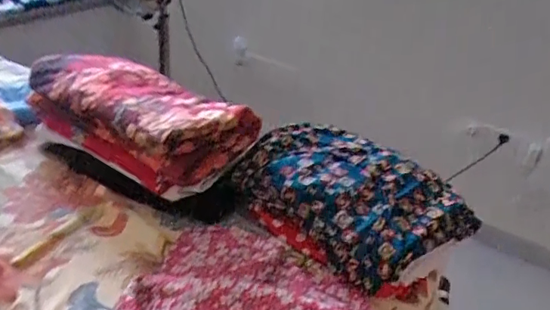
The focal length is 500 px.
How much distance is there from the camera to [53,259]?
0.554 meters

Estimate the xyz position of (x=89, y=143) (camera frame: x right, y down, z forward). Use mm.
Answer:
(-242, -15, 649)

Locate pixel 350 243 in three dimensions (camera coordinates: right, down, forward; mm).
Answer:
(80, 93, 528)

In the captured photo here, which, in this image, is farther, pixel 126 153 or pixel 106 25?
pixel 106 25

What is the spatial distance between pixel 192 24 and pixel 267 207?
2.951 ft

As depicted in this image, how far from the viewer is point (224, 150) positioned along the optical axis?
23.82 inches

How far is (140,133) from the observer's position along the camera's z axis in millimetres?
567

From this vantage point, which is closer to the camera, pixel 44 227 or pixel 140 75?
pixel 44 227

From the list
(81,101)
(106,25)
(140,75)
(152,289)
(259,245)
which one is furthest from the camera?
(106,25)

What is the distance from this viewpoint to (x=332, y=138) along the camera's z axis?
0.653 meters

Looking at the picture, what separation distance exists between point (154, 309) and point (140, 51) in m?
1.127

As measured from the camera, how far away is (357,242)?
522 mm

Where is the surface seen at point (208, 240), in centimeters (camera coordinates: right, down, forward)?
(-7.5, 9.6, 56.1)

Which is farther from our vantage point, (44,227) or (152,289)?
(44,227)

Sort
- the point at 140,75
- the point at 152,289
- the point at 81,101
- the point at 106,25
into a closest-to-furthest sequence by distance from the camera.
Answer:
the point at 152,289
the point at 81,101
the point at 140,75
the point at 106,25

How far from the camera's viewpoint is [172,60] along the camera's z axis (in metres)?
1.520

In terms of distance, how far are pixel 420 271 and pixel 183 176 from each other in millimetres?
286

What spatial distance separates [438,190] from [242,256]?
0.237 meters

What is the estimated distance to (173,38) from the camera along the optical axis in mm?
1452

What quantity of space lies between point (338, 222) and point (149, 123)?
0.802ft

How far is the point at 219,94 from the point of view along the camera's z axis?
150.9 centimetres

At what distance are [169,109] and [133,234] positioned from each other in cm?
16.0

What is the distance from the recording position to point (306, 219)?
565 mm
